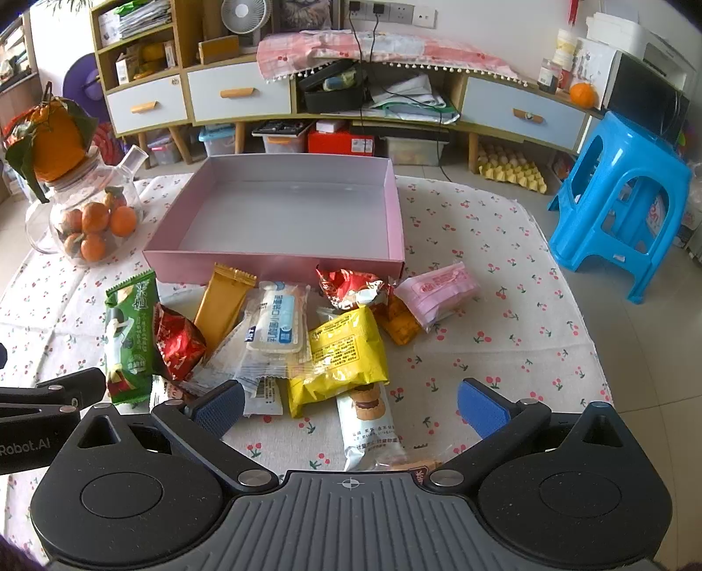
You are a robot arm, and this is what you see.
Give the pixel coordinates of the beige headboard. I don't see the beige headboard anywhere in the frame.
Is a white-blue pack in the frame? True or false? true
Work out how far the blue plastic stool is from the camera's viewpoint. In camera coordinates, the blue plastic stool has a depth of 773 mm.
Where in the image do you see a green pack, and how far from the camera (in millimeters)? (130, 338), 210 mm
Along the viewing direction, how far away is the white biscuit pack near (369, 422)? The depth of the white biscuit pack near (369, 422) is 207 mm.
